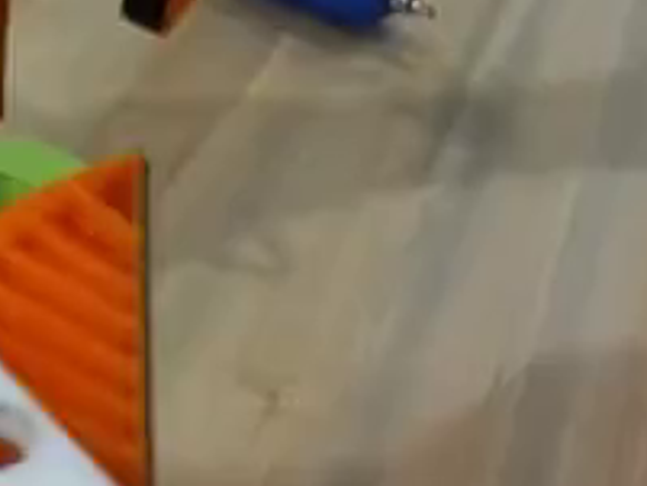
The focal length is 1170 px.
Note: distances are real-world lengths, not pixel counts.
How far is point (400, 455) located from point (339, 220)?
4.38 inches

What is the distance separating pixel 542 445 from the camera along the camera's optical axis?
0.384 m

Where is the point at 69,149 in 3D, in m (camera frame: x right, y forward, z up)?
(-0.104, 0.469, 0.038)

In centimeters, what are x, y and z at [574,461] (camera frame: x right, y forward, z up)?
(7.4, 38.0, -6.6)

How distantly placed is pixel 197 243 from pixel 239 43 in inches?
5.75

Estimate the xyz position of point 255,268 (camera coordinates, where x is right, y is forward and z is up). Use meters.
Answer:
(-0.025, 0.427, -0.009)

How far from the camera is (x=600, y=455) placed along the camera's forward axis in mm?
384

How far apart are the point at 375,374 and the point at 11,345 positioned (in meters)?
0.255

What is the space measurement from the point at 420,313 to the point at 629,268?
0.281 feet

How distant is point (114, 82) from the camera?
1.673 ft

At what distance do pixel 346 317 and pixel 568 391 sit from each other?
0.075 metres

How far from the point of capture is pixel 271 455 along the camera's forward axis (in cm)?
36.4

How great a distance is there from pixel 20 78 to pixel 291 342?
19.1cm

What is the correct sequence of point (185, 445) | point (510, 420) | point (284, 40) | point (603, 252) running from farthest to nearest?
point (284, 40), point (603, 252), point (510, 420), point (185, 445)

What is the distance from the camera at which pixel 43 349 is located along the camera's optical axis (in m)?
0.151

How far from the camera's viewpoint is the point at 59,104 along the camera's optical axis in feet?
1.614

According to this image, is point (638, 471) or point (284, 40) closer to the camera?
point (638, 471)

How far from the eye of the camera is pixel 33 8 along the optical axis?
551mm

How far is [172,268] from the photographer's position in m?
0.421

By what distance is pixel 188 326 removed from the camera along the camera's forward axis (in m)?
0.401

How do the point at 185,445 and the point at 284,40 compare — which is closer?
the point at 185,445

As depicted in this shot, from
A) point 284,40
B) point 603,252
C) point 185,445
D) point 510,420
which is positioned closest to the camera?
point 185,445

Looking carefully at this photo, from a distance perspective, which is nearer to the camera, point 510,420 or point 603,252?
point 510,420
